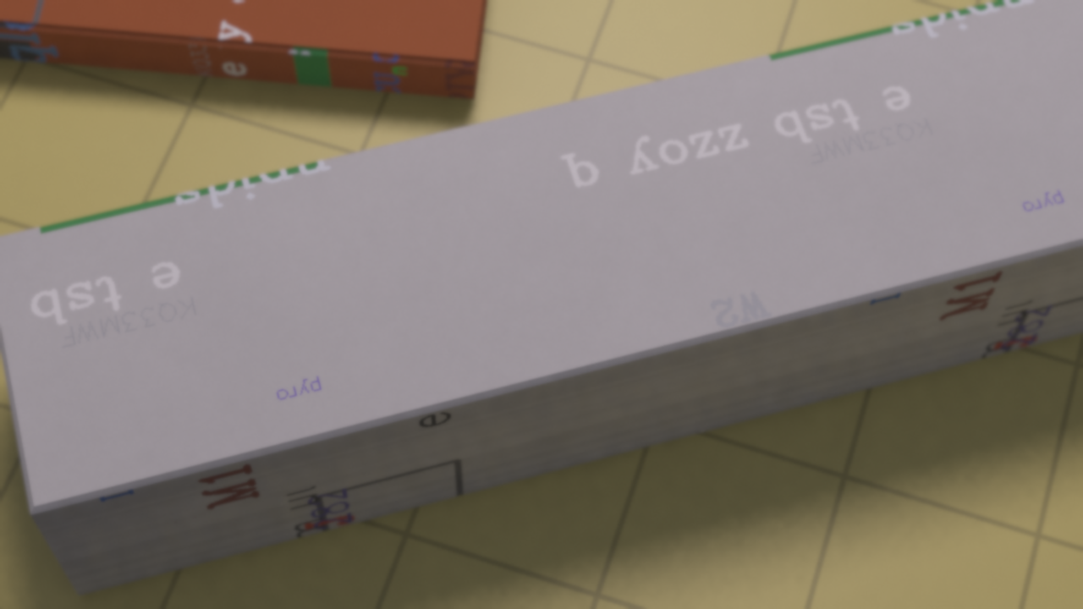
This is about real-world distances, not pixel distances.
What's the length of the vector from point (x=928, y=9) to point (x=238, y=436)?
Approx. 16.0 centimetres.

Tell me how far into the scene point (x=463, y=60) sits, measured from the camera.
Approx. 35.2 centimetres.

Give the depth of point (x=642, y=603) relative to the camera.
Approx. 31.9 centimetres.

